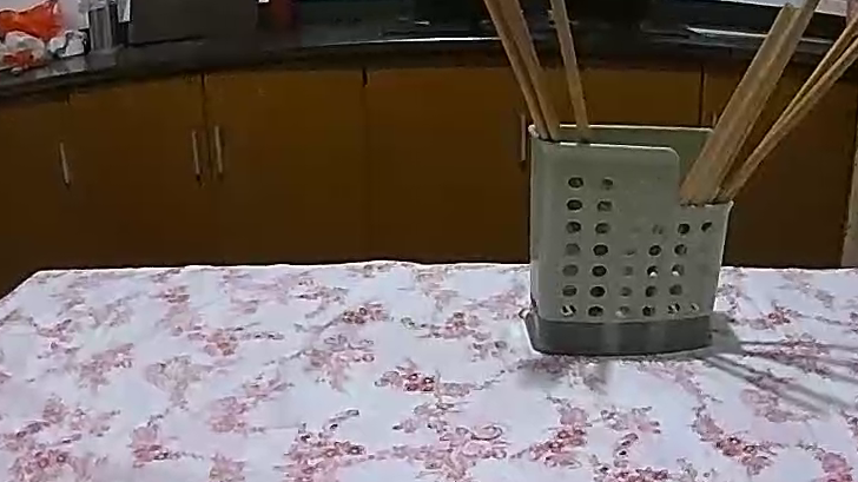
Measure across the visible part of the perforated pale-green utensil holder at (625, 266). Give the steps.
Actual span ≈ 13.0 cm
Edge pixels: (531, 239), (723, 243)
Span in pixels = √((723 − 531)² + (243 − 239)²) = 192 px
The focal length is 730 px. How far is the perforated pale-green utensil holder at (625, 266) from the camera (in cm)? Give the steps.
Distance from the camera = focal length × actual span / span in pixels = 730 × 13.0 / 192 = 49.4 cm
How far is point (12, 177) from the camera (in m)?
1.569
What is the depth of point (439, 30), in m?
1.601
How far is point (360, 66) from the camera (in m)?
1.507
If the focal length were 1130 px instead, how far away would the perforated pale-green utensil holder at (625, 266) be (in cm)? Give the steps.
Distance from the camera = focal length × actual span / span in pixels = 1130 × 13.0 / 192 = 76.5 cm
